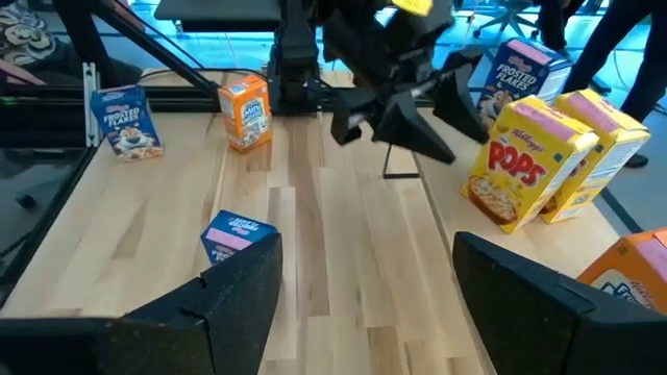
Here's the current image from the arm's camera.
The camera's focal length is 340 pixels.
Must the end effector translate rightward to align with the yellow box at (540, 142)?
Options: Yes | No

Yes

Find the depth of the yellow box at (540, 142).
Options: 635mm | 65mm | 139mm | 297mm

297mm

